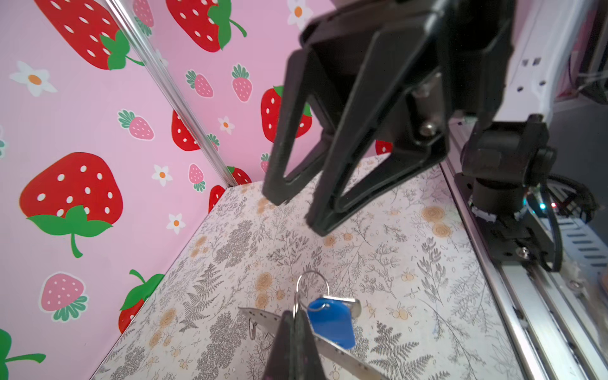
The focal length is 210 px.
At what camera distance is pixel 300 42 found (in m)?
0.134

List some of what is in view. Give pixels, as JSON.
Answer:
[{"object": "keys", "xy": [332, 324]}]

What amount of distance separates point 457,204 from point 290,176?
1.312 feet

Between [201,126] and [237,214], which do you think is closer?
[237,214]

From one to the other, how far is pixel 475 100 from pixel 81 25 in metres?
0.835

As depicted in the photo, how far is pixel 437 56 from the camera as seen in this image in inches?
2.95

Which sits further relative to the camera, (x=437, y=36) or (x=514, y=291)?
(x=514, y=291)

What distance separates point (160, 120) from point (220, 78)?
0.765ft

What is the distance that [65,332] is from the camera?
0.440 m

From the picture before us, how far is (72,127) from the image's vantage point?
493mm

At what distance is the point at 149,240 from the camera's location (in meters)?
0.609

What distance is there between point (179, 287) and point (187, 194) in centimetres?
30.9

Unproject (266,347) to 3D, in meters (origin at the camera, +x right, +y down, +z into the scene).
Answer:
(-0.046, 0.225, 0.346)

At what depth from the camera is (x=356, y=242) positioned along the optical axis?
0.423 metres

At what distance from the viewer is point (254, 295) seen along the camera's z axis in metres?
0.428

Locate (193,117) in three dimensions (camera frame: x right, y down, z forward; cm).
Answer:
(-36.1, -27.4, 75.7)

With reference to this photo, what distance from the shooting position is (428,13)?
2.79 inches

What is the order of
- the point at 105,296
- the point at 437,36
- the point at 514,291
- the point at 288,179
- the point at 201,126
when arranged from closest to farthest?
1. the point at 437,36
2. the point at 288,179
3. the point at 514,291
4. the point at 105,296
5. the point at 201,126
